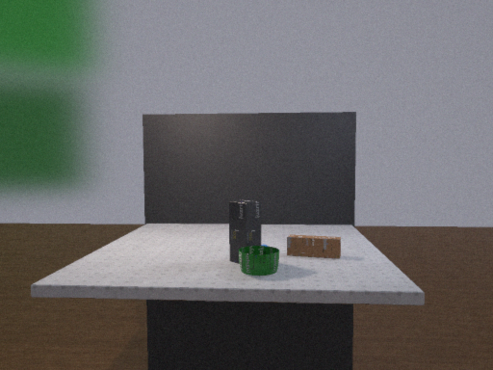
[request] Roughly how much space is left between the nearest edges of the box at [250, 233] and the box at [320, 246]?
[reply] 106 millimetres
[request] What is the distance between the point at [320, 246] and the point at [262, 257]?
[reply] 252 millimetres
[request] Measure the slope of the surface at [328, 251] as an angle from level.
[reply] 90°
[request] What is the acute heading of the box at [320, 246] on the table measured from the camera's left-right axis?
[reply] 15°
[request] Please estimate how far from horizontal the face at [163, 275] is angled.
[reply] 0°
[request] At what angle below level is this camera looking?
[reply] 4°
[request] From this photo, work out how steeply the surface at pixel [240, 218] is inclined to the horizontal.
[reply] 90°
